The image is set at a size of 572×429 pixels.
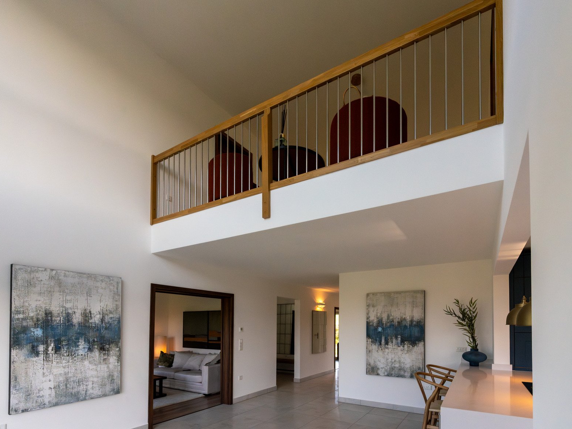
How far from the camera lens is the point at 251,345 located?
26.0 feet

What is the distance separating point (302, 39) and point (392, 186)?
3.84 meters

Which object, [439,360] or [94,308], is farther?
[439,360]

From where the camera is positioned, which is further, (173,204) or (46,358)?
(173,204)

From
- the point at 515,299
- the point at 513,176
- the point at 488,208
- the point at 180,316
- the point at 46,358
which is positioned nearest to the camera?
the point at 513,176

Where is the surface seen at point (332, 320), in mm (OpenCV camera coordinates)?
(1314, 3016, 11985)

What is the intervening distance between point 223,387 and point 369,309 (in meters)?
2.90

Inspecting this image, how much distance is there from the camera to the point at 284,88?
7660mm

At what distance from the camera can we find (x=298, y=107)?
819 centimetres

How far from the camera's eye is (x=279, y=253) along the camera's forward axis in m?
5.75

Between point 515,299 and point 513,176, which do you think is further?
point 515,299

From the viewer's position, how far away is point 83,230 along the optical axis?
5.10 metres

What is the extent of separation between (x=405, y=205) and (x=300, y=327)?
23.7 feet

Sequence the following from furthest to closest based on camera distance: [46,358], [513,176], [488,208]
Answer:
[46,358], [488,208], [513,176]

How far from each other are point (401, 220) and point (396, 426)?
11.9 ft

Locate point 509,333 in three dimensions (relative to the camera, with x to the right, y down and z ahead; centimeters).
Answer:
(306, 163, 578)

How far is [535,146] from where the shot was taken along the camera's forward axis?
3.96 ft

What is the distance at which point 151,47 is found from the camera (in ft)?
21.1

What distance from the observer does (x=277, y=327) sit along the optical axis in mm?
12736

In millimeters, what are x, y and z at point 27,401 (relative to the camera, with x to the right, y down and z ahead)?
(-2587, 1869, 4245)

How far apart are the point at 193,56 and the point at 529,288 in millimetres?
6002

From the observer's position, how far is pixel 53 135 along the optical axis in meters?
4.92

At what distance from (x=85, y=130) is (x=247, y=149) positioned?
3.59 m
